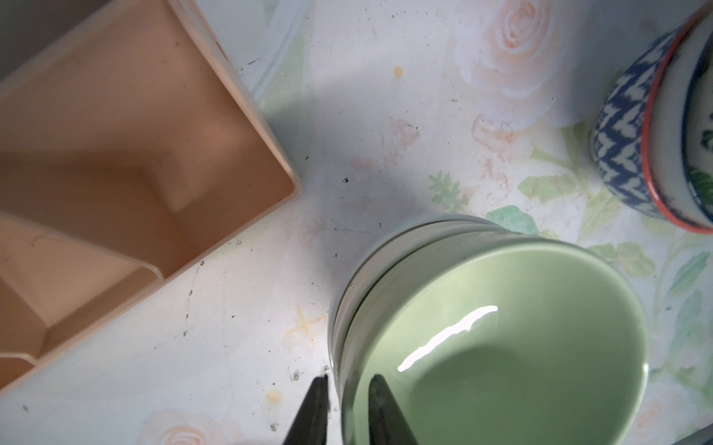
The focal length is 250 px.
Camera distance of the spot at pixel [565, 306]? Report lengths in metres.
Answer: From the lens, the spot at pixel [565, 306] is about 0.105 m away.
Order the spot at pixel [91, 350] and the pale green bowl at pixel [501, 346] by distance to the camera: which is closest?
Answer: Of the spot at pixel [91, 350] and the pale green bowl at pixel [501, 346], the camera is closer to the pale green bowl at pixel [501, 346].
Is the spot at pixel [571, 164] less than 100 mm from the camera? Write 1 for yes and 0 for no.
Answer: 0
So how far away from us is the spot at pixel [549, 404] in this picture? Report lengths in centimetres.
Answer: The estimated depth of the spot at pixel [549, 404] from the camera is 11.6 cm.
